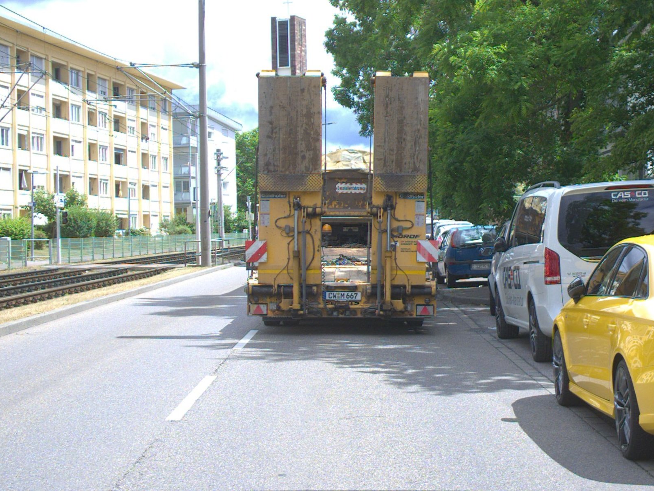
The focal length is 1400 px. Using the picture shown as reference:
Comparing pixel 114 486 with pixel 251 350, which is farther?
pixel 251 350

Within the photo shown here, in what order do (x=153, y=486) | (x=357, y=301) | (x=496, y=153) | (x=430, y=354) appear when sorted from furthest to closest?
(x=496, y=153) → (x=357, y=301) → (x=430, y=354) → (x=153, y=486)

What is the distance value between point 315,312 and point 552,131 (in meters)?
10.9

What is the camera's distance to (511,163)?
2505 cm

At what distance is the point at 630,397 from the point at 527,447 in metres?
0.94

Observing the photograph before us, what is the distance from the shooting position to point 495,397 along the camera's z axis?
12241 millimetres

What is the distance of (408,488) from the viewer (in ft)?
26.6

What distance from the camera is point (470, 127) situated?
86.5ft

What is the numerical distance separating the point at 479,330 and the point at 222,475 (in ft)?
38.5

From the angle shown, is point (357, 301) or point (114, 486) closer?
point (114, 486)

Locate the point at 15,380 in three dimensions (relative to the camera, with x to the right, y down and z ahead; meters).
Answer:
(-2.98, 1.28, 13.45)

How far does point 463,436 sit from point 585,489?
2.07 meters

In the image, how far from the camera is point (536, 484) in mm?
8181

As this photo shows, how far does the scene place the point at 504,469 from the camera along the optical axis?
8.75 meters

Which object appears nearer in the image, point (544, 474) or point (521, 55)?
point (544, 474)

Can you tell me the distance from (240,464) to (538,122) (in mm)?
18088

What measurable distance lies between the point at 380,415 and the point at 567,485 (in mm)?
3135

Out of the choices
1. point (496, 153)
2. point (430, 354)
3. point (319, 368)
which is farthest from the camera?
point (496, 153)

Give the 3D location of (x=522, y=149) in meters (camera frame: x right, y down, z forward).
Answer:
(3.55, -1.73, 25.28)

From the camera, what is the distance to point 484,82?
22.3 m

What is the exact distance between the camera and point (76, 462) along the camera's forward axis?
29.1ft

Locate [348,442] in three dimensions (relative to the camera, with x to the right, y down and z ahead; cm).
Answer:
(15, 136, 978)

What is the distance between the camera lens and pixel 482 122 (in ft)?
86.8
